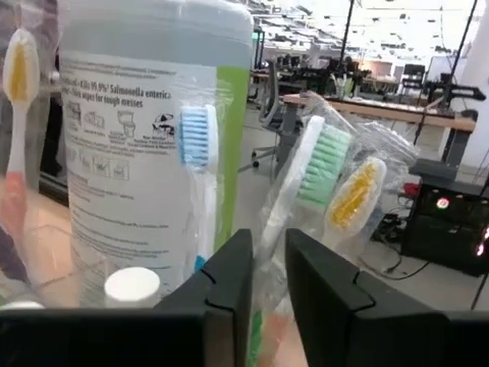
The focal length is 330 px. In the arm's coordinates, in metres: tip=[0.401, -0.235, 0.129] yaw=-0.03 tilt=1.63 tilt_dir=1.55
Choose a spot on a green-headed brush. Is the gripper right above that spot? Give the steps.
Green-headed brush: pixel (321, 163)
Going straight down, the gripper lands at: (267, 240)
Error right in the picture ≈ 0.015 m
Error up in the picture ≈ 0.004 m
Picture right, in the arm's axes = (cos(yaw), sin(yaw)) = (cos(-0.03), sin(-0.03)) = (1.000, -0.030)
Picture up, in the arm's axes = (-sin(yaw), cos(yaw)) = (0.030, 1.000)
Move = error right · picture right + error up · picture up = 0.015 · (1.000, -0.030) + 0.004 · (0.030, 1.000) = (0.015, 0.004) m
Target = tip + move = (0.401, -0.235) + (0.015, 0.004) = (0.416, -0.231) m
Distance to move = √(0.015² + 0.004²) = 0.016 m
Lined up (within 0.02 m)? 0.016 < 0.02, so yes
